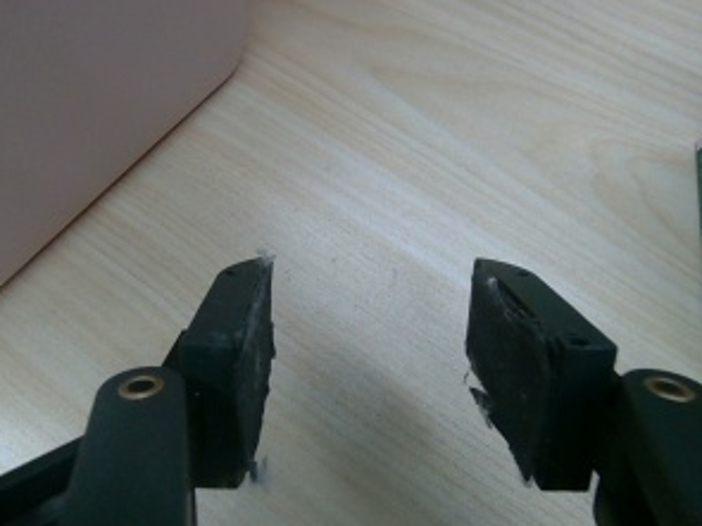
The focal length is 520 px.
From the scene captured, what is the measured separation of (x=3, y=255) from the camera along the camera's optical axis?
0.129 metres

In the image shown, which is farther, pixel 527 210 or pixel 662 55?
pixel 662 55

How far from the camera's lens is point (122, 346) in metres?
0.127

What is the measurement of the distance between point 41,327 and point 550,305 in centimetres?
11.9

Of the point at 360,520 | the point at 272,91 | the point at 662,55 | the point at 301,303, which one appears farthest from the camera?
the point at 662,55

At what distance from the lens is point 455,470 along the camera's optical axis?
0.121 m

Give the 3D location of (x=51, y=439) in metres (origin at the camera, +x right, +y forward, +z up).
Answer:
(-0.070, 0.116, -0.041)

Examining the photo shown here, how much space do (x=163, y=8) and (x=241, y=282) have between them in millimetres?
87

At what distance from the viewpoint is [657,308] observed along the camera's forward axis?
14.4 cm

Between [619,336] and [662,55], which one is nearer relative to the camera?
[619,336]

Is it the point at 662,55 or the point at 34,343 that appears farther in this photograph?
the point at 662,55

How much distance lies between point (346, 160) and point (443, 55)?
0.057 metres

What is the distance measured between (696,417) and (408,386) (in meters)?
0.072

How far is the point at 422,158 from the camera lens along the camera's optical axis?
159 mm

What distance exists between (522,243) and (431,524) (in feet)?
0.255

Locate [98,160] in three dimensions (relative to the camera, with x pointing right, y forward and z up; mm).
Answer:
(-69, 139, 28)

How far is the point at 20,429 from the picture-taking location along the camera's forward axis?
0.116 metres

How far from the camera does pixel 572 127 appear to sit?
0.169 meters

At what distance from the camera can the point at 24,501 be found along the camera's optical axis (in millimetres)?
60

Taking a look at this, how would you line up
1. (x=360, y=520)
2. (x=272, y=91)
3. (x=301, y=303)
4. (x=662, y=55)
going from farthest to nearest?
(x=662, y=55), (x=272, y=91), (x=301, y=303), (x=360, y=520)

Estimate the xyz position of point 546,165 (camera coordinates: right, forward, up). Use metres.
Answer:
(0.060, 0.162, 0.030)

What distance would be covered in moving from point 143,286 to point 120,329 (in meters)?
0.013

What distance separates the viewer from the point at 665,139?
170 mm
